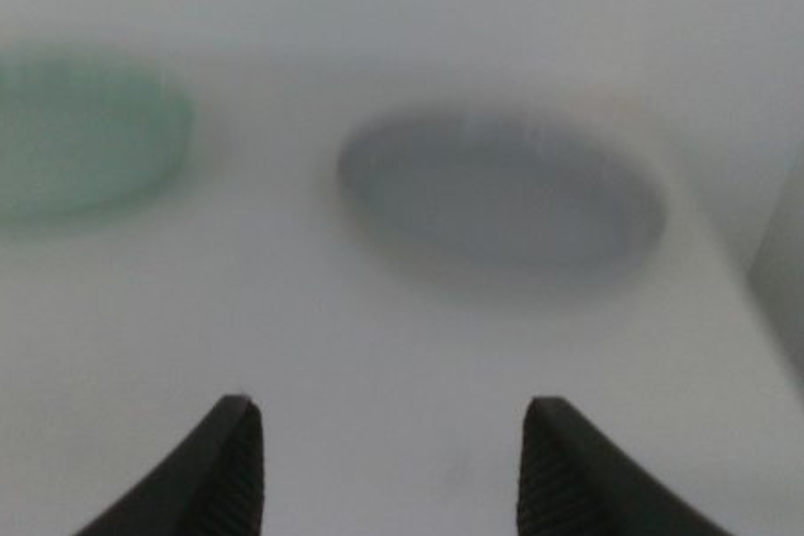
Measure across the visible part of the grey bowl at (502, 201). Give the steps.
Physical size ~ 19.9 cm
Opposite edges: (338, 164), (662, 218)
Size in the image = sqrt((662 - 338)**2 + (218 - 164)**2) = 328 px
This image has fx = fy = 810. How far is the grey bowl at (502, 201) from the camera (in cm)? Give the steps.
Distance from the camera = focal length * physical size / size in the image = 810 * 19.9 / 328 = 49.1 cm
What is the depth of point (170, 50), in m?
0.63
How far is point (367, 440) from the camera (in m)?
0.34
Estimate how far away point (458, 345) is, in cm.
40.6
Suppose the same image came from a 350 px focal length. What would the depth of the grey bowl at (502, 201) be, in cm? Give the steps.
Distance from the camera = focal length * physical size / size in the image = 350 * 19.9 / 328 = 21.2 cm
